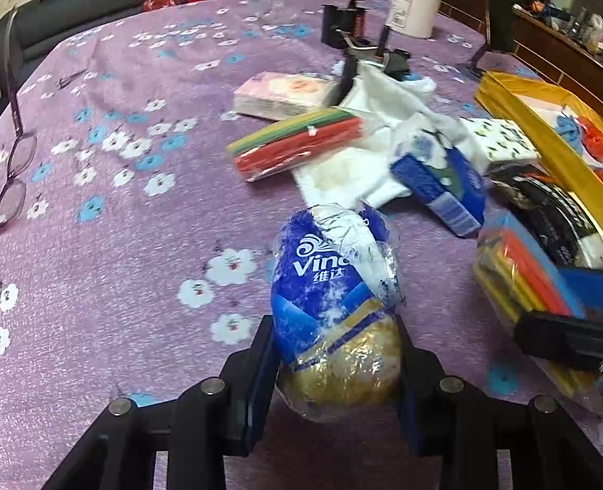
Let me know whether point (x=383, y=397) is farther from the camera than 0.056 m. Yep.
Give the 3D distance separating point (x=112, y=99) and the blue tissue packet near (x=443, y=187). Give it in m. ~0.321 m
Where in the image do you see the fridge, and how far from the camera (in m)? I can't answer that: there isn't a fridge in the photo.
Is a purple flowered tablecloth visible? Yep.
